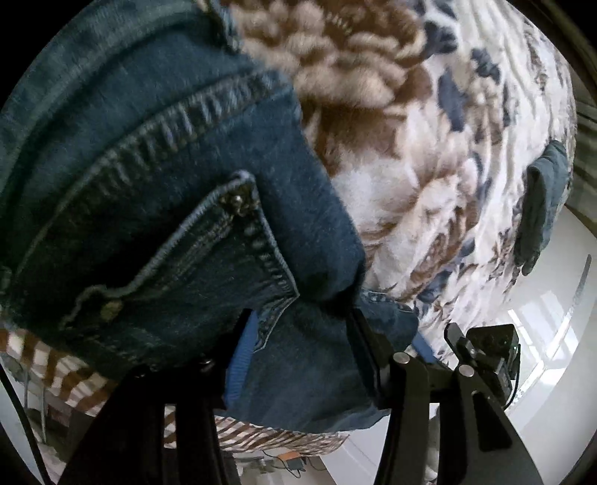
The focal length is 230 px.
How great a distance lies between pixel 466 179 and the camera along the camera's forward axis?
0.563ft

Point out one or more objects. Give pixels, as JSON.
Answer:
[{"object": "pale glossy floor", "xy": [552, 373]}, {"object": "pants", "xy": [541, 202]}]

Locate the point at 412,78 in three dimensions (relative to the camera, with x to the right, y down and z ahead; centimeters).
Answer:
(7.2, -11.5, 10.4)

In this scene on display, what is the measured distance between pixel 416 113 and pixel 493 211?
8.46 inches

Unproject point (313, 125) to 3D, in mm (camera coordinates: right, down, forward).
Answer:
(6, -71, 114)

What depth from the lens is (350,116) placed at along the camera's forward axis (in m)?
0.111

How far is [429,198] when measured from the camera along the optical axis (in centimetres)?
16.0

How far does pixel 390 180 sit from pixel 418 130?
4.3 cm

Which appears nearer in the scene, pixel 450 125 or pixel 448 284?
pixel 450 125

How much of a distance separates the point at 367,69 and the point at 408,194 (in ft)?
0.301

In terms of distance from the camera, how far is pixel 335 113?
0.358ft

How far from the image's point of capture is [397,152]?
129 millimetres

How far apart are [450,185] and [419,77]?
0.321ft

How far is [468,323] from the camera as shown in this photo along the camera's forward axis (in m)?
0.430

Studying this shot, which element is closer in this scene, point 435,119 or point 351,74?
point 351,74

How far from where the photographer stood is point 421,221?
167 mm

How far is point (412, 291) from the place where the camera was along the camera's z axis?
0.215 m

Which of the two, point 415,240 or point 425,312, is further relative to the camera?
point 425,312
